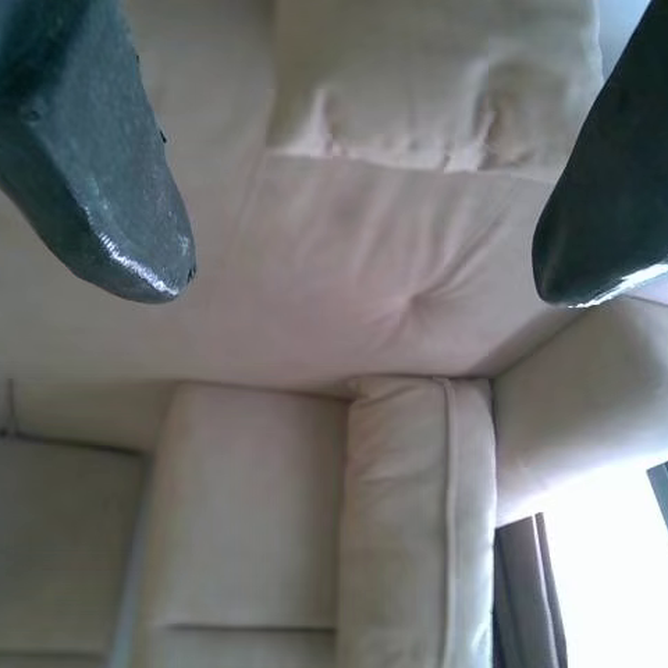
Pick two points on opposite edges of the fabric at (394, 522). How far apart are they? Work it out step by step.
Actual span ≈ 26.4 cm
Opposite edges: (341, 521), (493, 526)
Span in the image = √((493 - 341)² + (526 - 521)²) = 152 px
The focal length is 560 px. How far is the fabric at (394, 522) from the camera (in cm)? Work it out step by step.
Distance from the camera = focal length · actual span / span in the image = 560 · 26.4 / 152 = 97.3 cm
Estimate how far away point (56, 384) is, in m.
1.002
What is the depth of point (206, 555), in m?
0.903
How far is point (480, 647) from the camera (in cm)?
92.0
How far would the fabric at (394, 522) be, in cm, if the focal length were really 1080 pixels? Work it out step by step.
Distance from the camera = focal length · actual span / span in the image = 1080 · 26.4 / 152 = 187.6 cm
